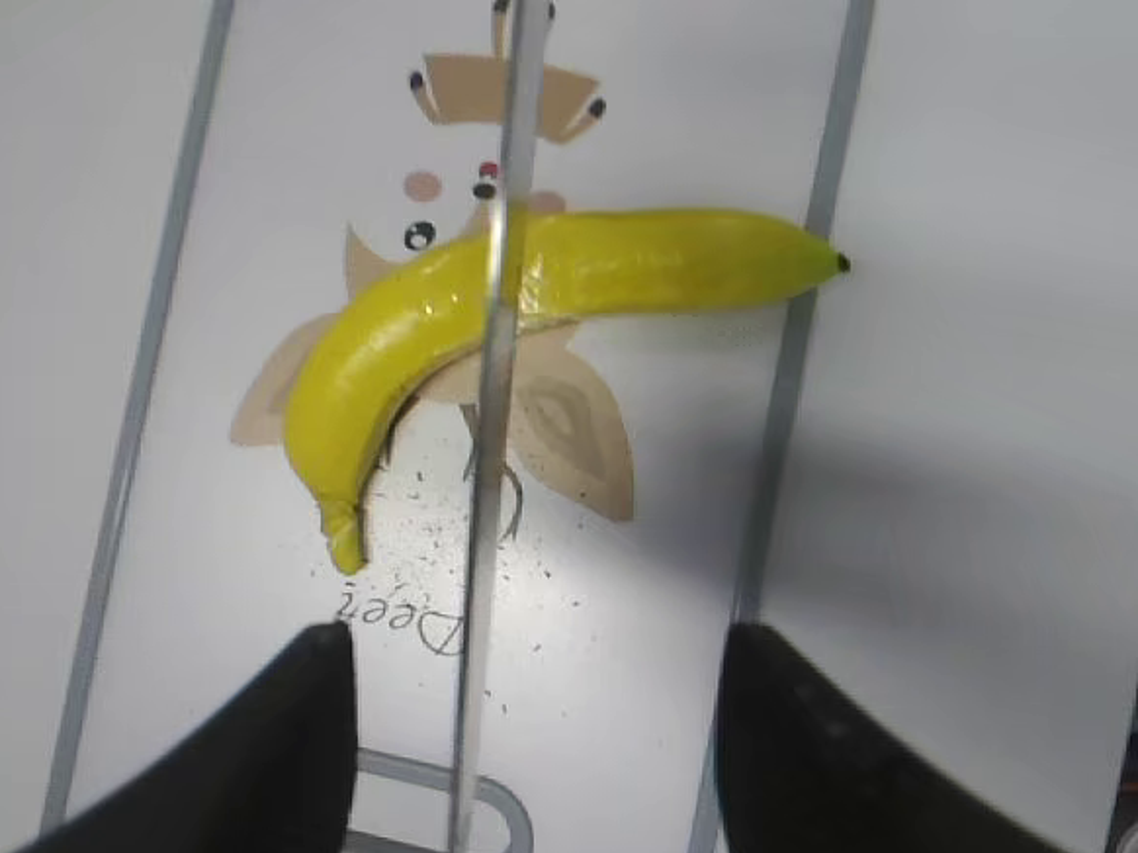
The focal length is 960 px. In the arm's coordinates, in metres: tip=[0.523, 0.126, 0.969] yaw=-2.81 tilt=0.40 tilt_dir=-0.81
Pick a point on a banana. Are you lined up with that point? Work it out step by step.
Banana: at (657, 259)
Going straight down, the gripper lands at: (630, 544)
Error right in the picture ≈ 0.008 m
Error up in the picture ≈ 0.087 m
Picture right, in the arm's axes = (cos(yaw), sin(yaw)) = (cos(-2.81), sin(-2.81)) = (-0.946, -0.326)
Picture up, in the arm's axes = (-sin(yaw), cos(yaw)) = (0.326, -0.946)
Move = error right × picture right + error up × picture up = 0.008 × (-0.946, -0.326) + 0.087 × (0.326, -0.946) = (0.021, -0.085) m
Goal = tip + move = (0.523, 0.126) + (0.021, -0.085) = (0.544, 0.041) m
Length of the move = √(0.021² + (-0.085)²) = 0.088 m
Lined up (within 0.02 m)? 0.088 ≥ 0.02, so no
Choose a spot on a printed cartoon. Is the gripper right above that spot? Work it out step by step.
Printed cartoon: at (566, 429)
Going straight down, the gripper lands at: (630, 544)
Error right in the picture ≈ -0.022 m
Error up in the picture ≈ 0.037 m
Picture right, in the arm's axes = (cos(yaw), sin(yaw)) = (cos(-2.81), sin(-2.81)) = (-0.946, -0.326)
Picture up, in the arm's axes = (-sin(yaw), cos(yaw)) = (0.326, -0.946)
Move = error right × picture right + error up × picture up = -0.022 × (-0.946, -0.326) + 0.037 × (0.326, -0.946) = (0.033, -0.028) m
Goal = tip + move = (0.523, 0.126) + (0.033, -0.028) = (0.556, 0.098) m
Length of the move = √(0.033² + (-0.028)²) = 0.043 m
Lined up (within 0.02 m)? 0.043 ≥ 0.02, so no
